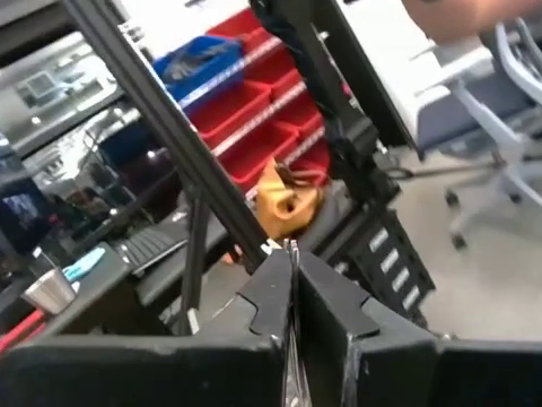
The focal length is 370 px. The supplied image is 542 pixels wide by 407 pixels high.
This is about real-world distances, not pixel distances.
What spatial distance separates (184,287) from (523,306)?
4.370ft

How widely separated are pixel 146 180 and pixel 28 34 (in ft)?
4.851

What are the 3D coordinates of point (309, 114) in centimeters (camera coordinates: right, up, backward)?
(25.5, 59.2, -247.1)

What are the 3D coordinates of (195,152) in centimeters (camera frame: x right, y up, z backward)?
(-9.5, 6.5, -45.7)

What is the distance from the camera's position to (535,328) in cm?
122.9

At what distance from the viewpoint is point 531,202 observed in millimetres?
1744

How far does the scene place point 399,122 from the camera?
8.463 ft

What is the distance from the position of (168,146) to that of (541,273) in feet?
4.963

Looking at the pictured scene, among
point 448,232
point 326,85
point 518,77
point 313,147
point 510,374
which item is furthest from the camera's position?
point 313,147

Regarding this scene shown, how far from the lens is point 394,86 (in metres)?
2.526

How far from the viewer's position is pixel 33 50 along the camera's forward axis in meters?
2.698

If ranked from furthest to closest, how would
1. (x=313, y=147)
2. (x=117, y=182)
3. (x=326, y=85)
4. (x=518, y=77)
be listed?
(x=117, y=182)
(x=313, y=147)
(x=518, y=77)
(x=326, y=85)

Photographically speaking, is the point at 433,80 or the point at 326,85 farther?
the point at 433,80

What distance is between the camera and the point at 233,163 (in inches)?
84.28

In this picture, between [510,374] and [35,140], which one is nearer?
[510,374]

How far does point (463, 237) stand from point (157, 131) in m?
1.670

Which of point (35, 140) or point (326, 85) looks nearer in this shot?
point (326, 85)

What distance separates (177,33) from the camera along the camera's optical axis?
237.7cm

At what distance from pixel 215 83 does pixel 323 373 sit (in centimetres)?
217.6

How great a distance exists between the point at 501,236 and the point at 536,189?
1.177 feet

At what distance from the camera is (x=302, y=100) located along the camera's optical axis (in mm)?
2450

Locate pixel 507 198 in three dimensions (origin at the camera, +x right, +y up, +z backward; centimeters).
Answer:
(115.1, 2.4, -184.9)

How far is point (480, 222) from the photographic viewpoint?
180.9cm
